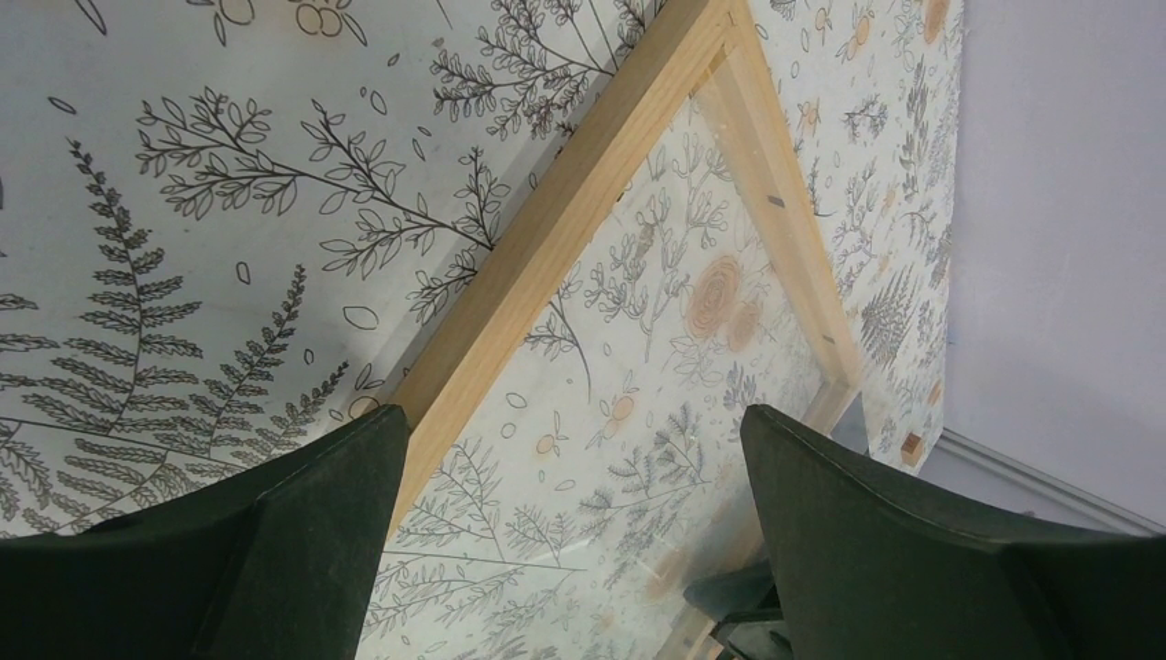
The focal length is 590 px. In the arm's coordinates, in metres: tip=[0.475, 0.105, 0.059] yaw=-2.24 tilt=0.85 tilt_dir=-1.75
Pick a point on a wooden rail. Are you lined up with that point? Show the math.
Wooden rail: pixel (550, 235)
Spot straight below the gripper: (504, 366)
Gap right in the image ≈ 0.018 m
Gap up in the image ≈ 0.035 m
Image right, in the arm's axes = (cos(yaw), sin(yaw)) = (cos(-2.24), sin(-2.24)) = (-0.620, -0.784)
Image up, in the arm's axes = (-sin(yaw), cos(yaw)) = (0.784, -0.620)
Move = gap right × image right + gap up × image up = 0.018 × (-0.620, -0.784) + 0.035 × (0.784, -0.620) = (0.016, -0.036) m
Goal = tip + move = (0.475, 0.105) + (0.016, -0.036) = (0.491, 0.069) m
Length of the move = √(0.016² + (-0.036)²) = 0.039 m
Lined up (within 0.02 m)? 0.039 ≥ 0.02, so no
